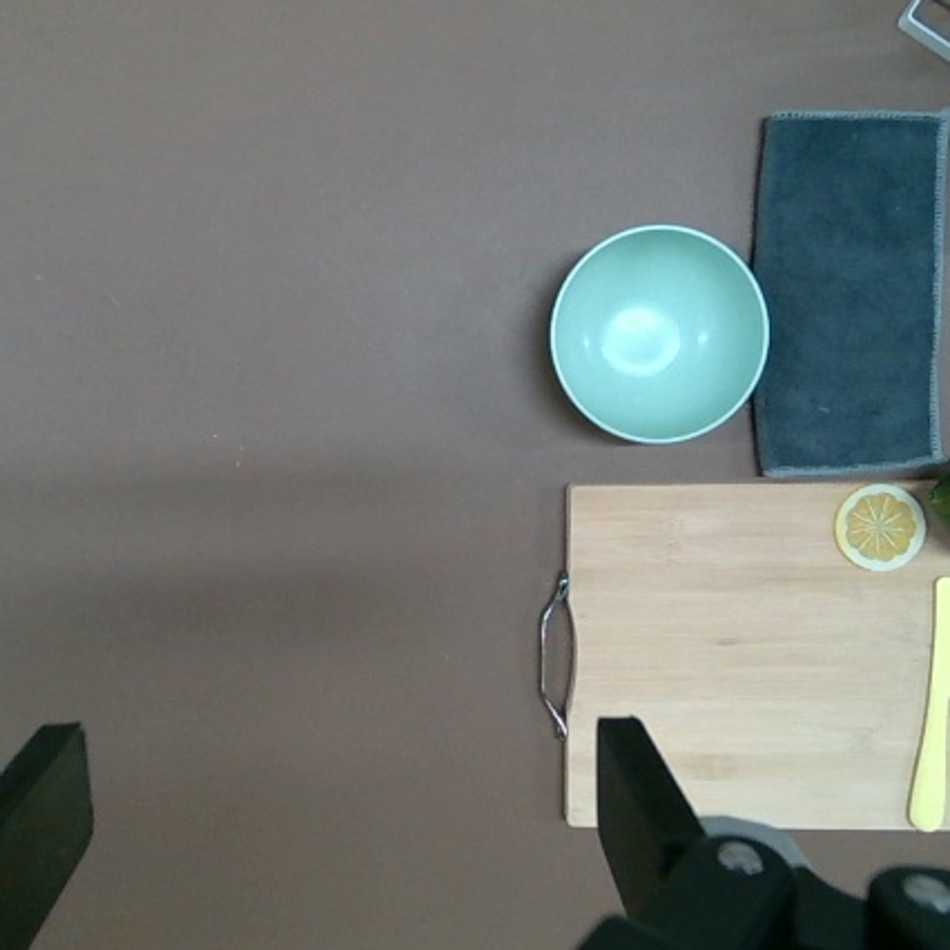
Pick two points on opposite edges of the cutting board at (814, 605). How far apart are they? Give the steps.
Actual size ≈ 23.6 cm
Endpoints: (812, 828), (816, 483)
Size in the image = √((816 - 812)² + (828 - 483)²) = 345 px
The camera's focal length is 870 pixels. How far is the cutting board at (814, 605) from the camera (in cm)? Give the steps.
Depth = focal length × actual size / size in the image = 870 × 23.6 / 345 = 59.5 cm
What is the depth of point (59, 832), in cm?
13.6
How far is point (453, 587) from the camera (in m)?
0.593
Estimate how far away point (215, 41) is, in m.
0.578
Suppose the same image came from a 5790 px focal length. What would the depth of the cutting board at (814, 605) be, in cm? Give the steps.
Depth = focal length × actual size / size in the image = 5790 × 23.6 / 345 = 396.1 cm
